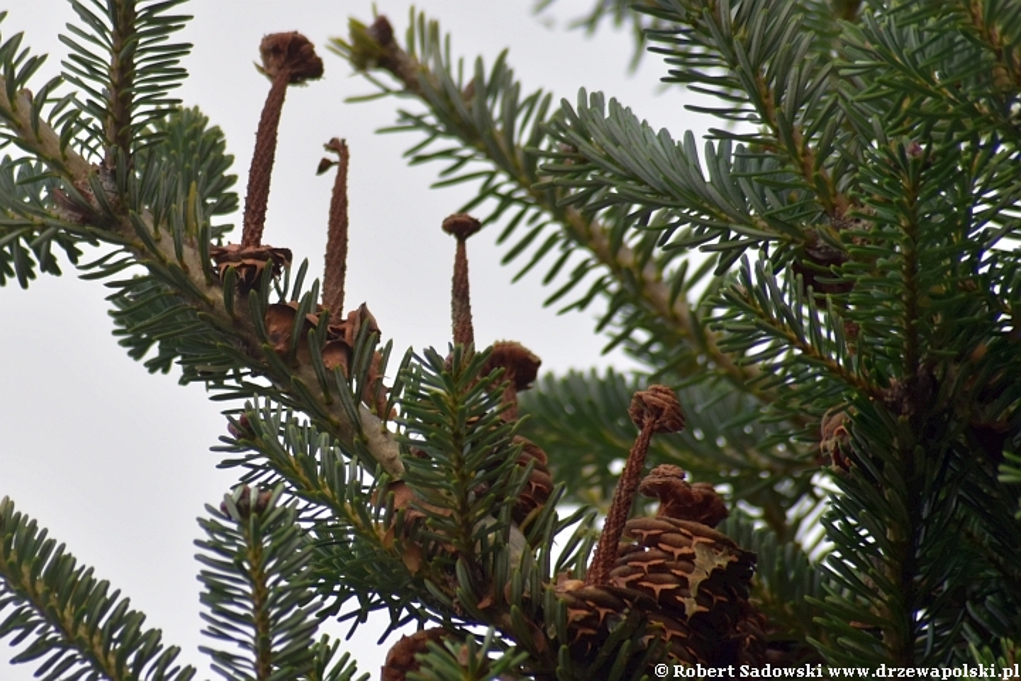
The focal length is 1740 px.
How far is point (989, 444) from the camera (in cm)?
49.7
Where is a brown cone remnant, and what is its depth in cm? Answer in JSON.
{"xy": [281, 73], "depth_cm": 52.0}
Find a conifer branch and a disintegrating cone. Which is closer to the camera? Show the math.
Conifer branch: pixel (546, 200), depth ≈ 67.1 cm
Disintegrating cone: pixel (461, 277), depth ≈ 50.6 cm
Depths: 50.6 < 67.1
Closer: disintegrating cone
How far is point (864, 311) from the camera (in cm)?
48.6
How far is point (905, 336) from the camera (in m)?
0.49
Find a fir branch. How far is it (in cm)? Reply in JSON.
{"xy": [521, 173], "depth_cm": 66.4}
